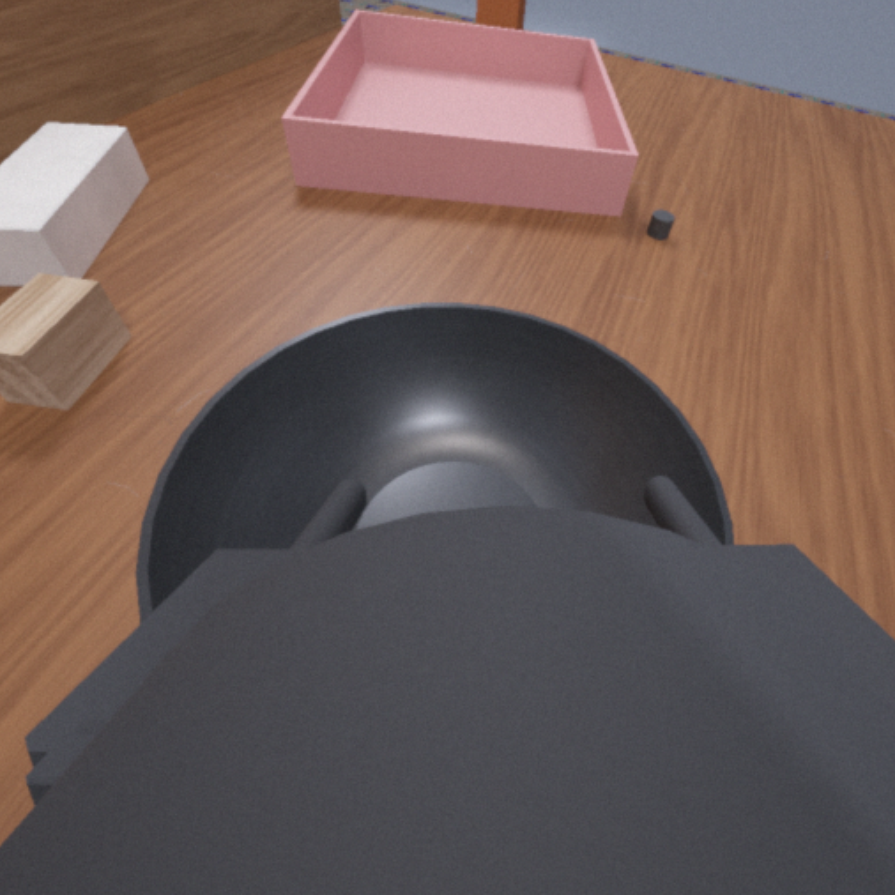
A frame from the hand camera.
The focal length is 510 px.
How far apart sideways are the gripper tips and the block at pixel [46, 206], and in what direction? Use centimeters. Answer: Roughly 24.7 centimeters to the left for the block at pixel [46, 206].
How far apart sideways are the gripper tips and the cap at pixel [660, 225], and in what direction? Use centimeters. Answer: Roughly 11.7 centimeters to the right for the cap at pixel [660, 225].
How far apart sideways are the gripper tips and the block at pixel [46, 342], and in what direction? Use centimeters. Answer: Roughly 19.9 centimeters to the left for the block at pixel [46, 342].
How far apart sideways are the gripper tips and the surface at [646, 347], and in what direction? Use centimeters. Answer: Roughly 8.6 centimeters to the right for the surface at [646, 347].
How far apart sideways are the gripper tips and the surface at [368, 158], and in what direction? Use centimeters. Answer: Roughly 9.8 centimeters to the left for the surface at [368, 158].
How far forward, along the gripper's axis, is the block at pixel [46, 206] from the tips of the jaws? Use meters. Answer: 0.170 meters or so.
